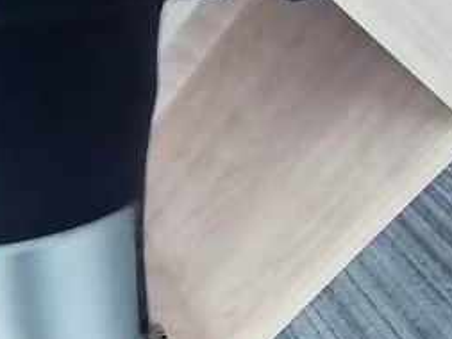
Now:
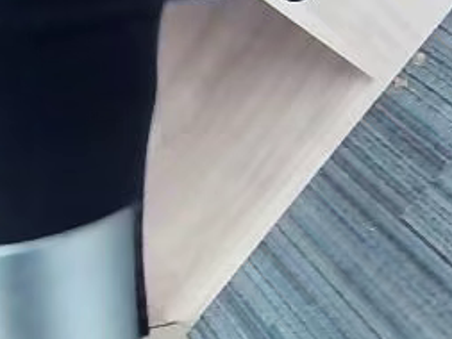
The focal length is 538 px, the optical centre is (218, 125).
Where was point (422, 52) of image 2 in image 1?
out of view
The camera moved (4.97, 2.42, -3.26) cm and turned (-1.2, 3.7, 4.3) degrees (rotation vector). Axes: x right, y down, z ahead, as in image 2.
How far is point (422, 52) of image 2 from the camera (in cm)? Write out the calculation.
Match in image 1: out of view, so can't triangulate
Depth by eye ≈ 64.7 cm
